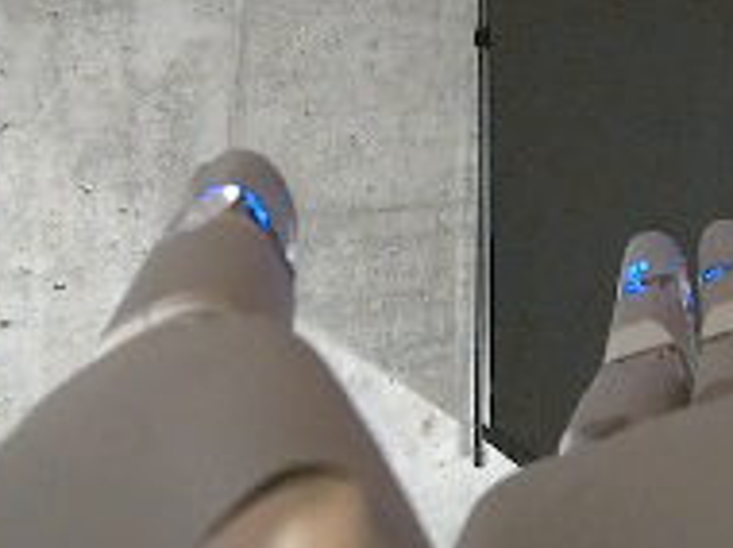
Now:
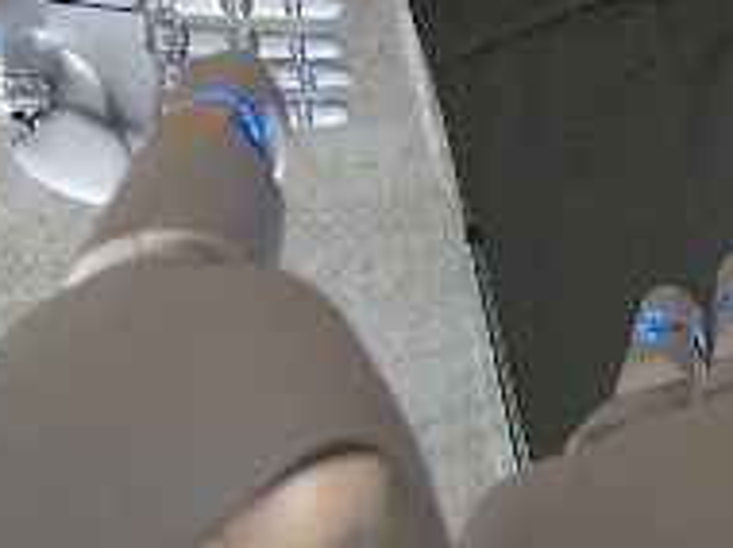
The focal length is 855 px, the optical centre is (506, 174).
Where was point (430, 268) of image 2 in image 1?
[434, 60]
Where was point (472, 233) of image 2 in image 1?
[483, 37]
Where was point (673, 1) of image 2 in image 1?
out of view
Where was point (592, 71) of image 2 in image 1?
out of view
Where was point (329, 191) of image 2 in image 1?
out of view
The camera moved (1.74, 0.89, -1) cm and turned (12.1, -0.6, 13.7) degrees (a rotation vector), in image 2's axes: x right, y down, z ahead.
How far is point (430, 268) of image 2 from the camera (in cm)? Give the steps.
Same point in image 1: (434, 60)
Lens distortion: small, but non-square pixels can throw off triangulation
Estimated depth ≈ 115.6 cm
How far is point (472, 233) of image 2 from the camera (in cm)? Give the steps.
Same point in image 1: (483, 37)
Lens distortion: small, but non-square pixels can throw off triangulation
Estimated depth ≈ 117.2 cm
